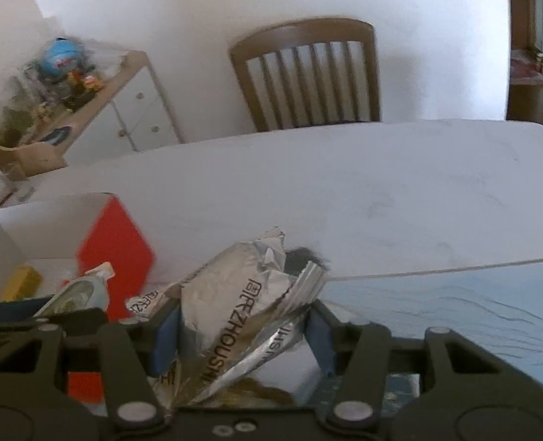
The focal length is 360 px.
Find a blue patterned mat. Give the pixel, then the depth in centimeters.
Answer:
[500, 328], 27.8 centimeters

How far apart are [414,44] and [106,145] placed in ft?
3.316

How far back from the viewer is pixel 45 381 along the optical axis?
5.7 cm

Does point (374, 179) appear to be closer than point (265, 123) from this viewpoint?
Yes

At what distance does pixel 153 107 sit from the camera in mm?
1193

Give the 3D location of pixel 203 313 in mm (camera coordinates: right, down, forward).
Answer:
(-23, 31, 119)

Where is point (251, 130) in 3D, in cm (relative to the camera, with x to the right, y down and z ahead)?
(-7.1, -33.6, 133.8)

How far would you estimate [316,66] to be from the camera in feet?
3.583

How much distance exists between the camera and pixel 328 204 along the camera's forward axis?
44.7cm

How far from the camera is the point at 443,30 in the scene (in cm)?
99.4

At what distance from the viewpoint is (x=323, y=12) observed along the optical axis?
1.015 metres

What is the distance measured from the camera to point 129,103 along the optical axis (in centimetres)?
104.6

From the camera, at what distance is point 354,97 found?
44.29 inches

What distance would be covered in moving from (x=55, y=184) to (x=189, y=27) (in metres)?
0.719

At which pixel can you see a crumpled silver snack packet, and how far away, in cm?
(249, 308), 12.1 cm

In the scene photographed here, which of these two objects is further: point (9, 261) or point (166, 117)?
point (166, 117)

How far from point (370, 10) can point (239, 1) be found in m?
0.414

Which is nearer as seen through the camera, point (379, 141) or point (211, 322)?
point (211, 322)

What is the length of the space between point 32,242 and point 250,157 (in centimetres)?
36.9
